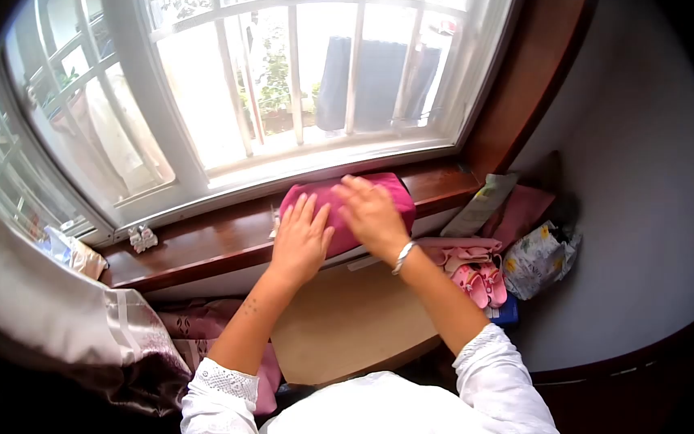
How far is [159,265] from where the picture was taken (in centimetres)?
43.5

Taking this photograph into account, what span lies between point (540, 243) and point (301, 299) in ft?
2.154

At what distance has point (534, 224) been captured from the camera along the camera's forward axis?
0.611 m

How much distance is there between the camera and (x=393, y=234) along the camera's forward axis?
0.391m

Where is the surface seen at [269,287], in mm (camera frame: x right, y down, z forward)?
(-110, 100, 331)

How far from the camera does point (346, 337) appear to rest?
1.684 ft

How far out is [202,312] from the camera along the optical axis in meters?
0.514

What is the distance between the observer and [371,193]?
43.6 cm

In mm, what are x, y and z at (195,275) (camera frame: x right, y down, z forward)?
(-284, 109, 396)

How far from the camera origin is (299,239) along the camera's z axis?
0.385 m

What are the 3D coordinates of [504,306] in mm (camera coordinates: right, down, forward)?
(496, 278, 631)

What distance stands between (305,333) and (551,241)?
670 millimetres

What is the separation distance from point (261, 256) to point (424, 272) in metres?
0.289

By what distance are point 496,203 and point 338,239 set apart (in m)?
0.435

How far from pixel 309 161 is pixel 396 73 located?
336 millimetres

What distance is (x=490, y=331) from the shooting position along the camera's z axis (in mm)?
294

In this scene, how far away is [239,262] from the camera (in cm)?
42.7
